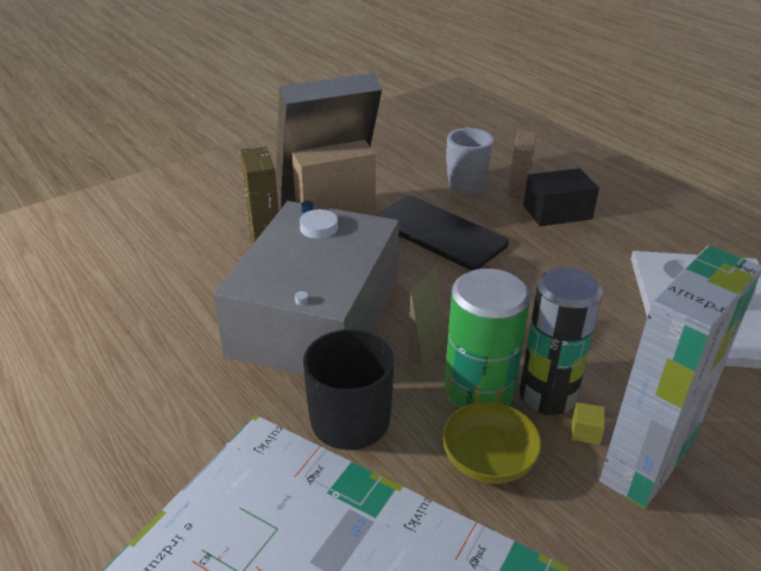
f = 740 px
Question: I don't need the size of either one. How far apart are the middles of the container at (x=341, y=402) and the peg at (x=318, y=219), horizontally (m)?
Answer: 0.197

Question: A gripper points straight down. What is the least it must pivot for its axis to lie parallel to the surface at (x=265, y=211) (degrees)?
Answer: 0

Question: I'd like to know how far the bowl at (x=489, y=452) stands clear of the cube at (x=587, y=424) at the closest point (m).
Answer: 0.037

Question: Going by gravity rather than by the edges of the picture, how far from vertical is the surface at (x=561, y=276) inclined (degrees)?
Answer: 90

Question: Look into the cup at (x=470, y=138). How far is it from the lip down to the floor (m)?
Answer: 0.069

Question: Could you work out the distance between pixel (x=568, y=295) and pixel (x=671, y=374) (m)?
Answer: 0.110

